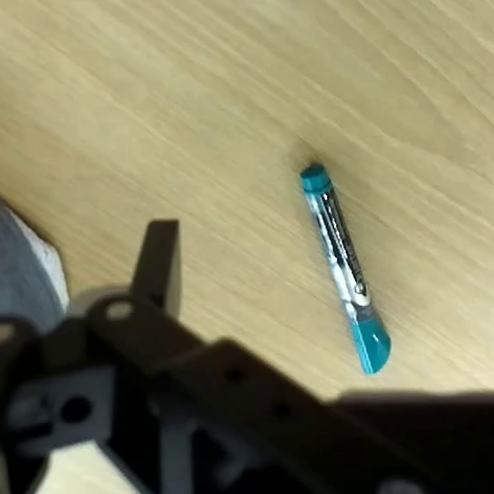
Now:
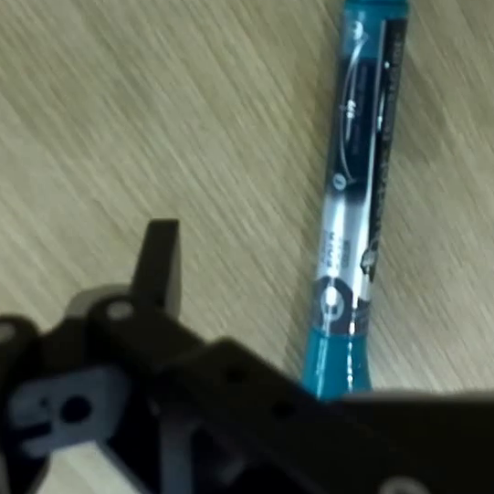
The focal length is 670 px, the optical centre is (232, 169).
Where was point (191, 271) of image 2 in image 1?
[287, 309]
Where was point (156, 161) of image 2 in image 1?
[252, 268]
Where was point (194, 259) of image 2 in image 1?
[286, 304]
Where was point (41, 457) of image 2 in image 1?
on the gripper
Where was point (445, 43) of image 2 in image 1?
[359, 184]
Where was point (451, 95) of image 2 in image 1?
[372, 204]
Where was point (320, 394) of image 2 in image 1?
[367, 350]
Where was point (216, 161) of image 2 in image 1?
[278, 261]
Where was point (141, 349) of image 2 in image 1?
on the gripper
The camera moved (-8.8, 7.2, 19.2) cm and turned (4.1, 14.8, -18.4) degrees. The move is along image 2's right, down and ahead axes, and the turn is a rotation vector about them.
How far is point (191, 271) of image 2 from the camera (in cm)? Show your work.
Match in image 1: (287, 309)
Lens distortion: small
With the camera's turn undone = (287, 309) rotated by (-4.1, -14.8, 18.4) degrees = (58, 345)
Shift in x = 58 − 191 = -133 px
Pixels from centre = 58 − 232 = -174 px
Depth = (focal length × move right − pixels from centre × move ahead) ÷ shift = (670 × (-8.8) − (-174) × 19.2) ÷ (-133) = (-5896 − (-3340.8)) ÷ (-133) = -2555.2 ÷ (-133) = 19.2 cm
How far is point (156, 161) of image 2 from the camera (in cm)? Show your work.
Match in image 1: (252, 268)
Lens distortion: small
With the camera's turn undone = (252, 268) rotated by (-4.1, -14.8, 18.4) degrees = (36, 294)
Shift in y = 294 − 161 = 133 px
Pixels from centre = 294 − 169 = 125 px
Depth = (focal length × move down − pixels from centre × move ahead) ÷ shift = (670 × 7.2 − 125 × 19.2) ÷ 133 = (4824 − 2400) ÷ 133 = 2424 ÷ 133 = 18.2 cm
